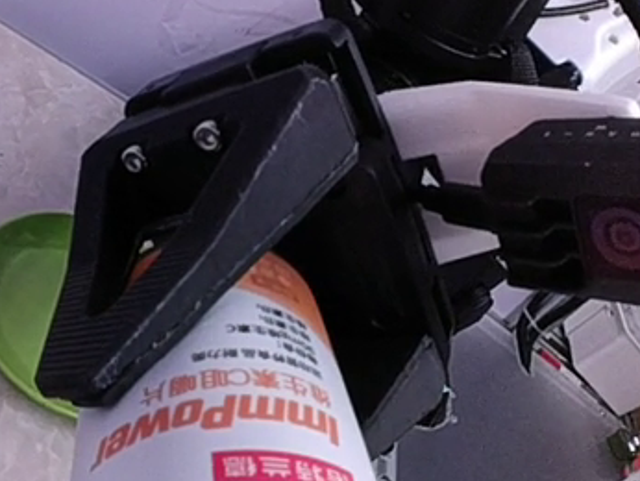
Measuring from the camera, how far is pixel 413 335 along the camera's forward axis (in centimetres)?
16.5

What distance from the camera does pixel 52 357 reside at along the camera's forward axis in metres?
0.098

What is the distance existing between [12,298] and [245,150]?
0.274 m

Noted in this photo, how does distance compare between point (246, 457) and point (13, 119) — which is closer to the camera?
point (246, 457)

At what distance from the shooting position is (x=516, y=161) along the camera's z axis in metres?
0.129

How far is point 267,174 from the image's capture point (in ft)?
0.384

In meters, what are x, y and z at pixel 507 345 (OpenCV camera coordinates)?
(0.221, 0.119, 0.738)

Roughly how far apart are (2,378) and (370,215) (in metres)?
0.245

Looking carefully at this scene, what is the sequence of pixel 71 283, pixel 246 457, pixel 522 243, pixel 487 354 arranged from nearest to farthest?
pixel 246 457 → pixel 71 283 → pixel 522 243 → pixel 487 354

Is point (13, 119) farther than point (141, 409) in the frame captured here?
Yes

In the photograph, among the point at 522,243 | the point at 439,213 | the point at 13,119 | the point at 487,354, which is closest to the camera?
the point at 522,243

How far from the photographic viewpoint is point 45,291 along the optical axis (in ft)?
1.176

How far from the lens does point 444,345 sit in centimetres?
17.3

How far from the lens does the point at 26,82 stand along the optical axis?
1.631 ft

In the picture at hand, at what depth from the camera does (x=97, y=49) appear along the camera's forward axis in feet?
2.072

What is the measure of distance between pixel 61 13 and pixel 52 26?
0.72 inches

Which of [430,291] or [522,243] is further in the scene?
[430,291]

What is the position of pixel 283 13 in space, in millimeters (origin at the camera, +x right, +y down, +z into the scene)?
(-30, -218, 606)

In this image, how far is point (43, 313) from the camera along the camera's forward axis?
34.8 cm

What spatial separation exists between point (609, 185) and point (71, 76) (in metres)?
0.528

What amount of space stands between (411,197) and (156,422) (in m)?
0.101

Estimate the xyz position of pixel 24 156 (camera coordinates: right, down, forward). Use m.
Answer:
(-0.211, -0.063, 0.436)
